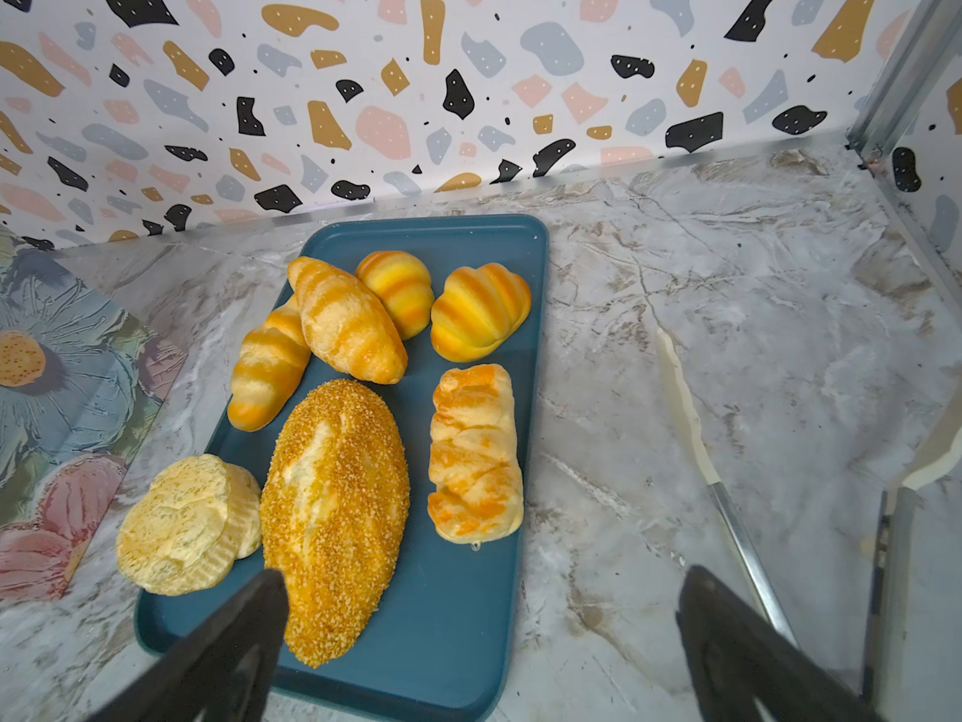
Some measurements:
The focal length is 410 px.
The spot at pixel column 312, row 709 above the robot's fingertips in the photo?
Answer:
No
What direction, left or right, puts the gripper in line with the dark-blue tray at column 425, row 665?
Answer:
Left
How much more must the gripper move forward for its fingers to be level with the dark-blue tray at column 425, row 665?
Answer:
77 millimeters
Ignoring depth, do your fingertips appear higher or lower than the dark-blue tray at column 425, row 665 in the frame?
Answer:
Higher
